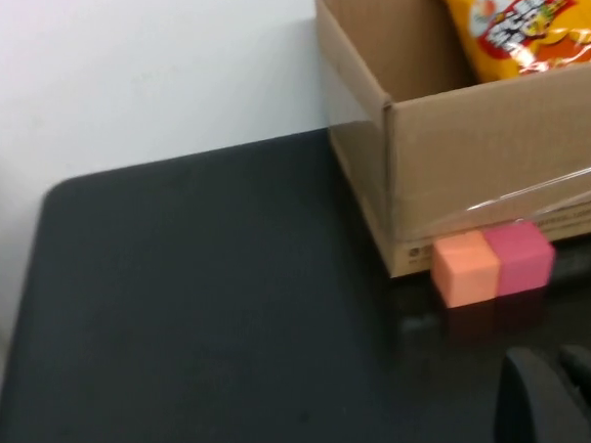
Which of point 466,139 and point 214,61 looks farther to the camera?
point 214,61

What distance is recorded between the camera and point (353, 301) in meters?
0.452

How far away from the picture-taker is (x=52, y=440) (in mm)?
390

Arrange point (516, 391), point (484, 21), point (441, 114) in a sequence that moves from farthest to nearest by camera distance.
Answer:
point (484, 21) > point (441, 114) > point (516, 391)

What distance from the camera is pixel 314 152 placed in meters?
0.616

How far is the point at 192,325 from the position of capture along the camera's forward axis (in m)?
0.453

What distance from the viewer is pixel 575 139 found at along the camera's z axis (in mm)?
411

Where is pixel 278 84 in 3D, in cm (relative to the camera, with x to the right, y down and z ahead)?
(-1.7, -13.7, 62.0)

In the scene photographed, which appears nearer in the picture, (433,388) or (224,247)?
(433,388)

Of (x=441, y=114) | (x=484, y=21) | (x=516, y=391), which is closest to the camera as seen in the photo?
(x=516, y=391)

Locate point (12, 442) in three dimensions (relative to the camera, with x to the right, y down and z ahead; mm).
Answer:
(-178, 140, 393)

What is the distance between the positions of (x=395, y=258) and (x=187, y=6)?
29.7cm

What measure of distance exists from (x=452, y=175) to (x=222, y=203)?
234mm

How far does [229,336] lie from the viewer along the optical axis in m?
0.440

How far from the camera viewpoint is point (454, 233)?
44.4 cm

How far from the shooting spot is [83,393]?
416mm

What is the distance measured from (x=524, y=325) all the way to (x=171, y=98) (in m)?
0.386

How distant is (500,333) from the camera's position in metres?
0.414

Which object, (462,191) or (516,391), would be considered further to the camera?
(462,191)

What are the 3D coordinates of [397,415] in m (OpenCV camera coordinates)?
(0.062, 0.118, 0.373)

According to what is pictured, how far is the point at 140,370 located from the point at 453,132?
0.858ft

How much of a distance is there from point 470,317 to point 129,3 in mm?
389

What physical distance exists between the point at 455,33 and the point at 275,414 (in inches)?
15.51
